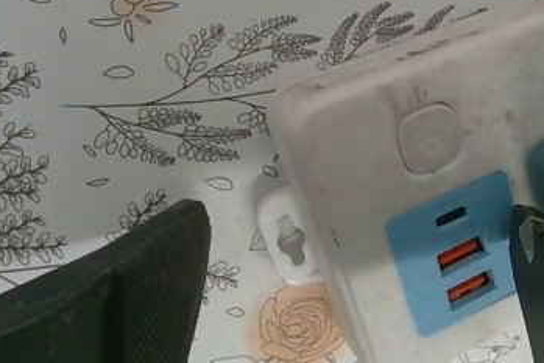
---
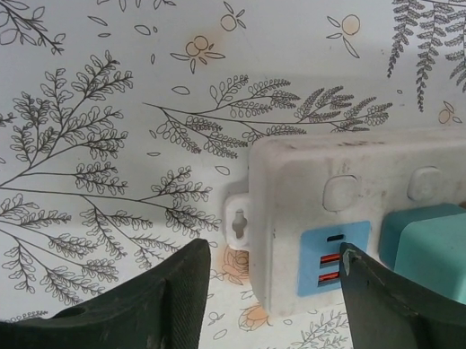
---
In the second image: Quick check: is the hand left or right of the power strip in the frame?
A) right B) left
B
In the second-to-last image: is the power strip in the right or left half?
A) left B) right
B
